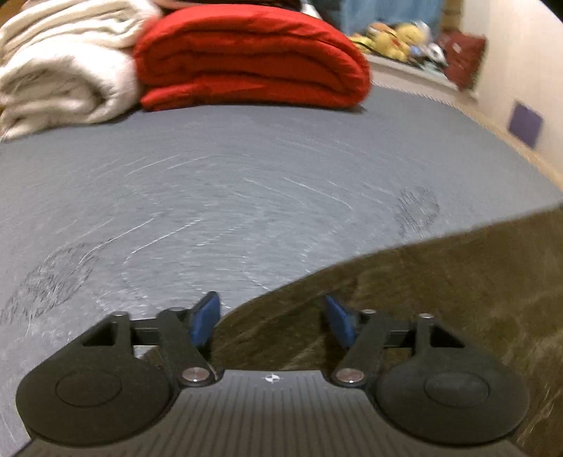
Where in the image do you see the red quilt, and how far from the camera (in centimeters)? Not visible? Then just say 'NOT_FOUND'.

x=253, y=60, 50 centimeters

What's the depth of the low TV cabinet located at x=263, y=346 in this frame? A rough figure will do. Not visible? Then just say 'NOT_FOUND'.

NOT_FOUND

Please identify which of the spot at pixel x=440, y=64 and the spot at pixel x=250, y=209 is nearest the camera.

the spot at pixel x=250, y=209

